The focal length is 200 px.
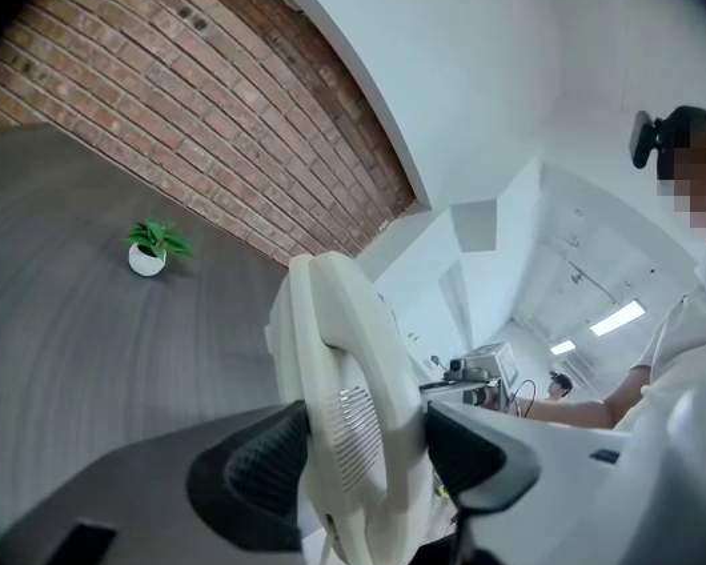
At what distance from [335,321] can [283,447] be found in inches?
2.30

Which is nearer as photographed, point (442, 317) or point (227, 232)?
point (227, 232)

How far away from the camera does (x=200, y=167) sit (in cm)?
49.7

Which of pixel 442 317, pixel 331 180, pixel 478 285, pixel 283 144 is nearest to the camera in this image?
pixel 283 144

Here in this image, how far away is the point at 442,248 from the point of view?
3.337ft

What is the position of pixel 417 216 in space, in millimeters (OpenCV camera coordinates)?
(310, -325, 932)

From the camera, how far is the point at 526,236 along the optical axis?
69.57 inches

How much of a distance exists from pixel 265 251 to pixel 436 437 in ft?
2.702

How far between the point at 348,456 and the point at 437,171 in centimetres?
97.9

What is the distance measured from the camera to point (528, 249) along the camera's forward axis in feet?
6.759

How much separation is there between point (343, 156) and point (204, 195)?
0.499 metres

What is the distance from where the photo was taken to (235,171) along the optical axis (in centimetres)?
56.2

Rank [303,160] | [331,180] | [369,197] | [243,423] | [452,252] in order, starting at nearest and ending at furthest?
[243,423] → [303,160] → [331,180] → [369,197] → [452,252]

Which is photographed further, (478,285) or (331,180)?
(478,285)

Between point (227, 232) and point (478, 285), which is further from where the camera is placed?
point (478, 285)

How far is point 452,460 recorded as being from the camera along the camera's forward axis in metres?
0.055

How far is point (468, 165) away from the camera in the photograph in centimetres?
84.1

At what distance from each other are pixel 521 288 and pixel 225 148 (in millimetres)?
4504

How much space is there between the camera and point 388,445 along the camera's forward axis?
0.221 ft

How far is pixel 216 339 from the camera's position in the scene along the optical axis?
0.287 metres

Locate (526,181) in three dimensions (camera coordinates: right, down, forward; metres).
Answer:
(0.876, -0.542, 0.778)

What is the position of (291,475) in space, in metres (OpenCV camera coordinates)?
(-0.028, 0.080, 0.061)

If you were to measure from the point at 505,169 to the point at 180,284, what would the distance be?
1.228 meters
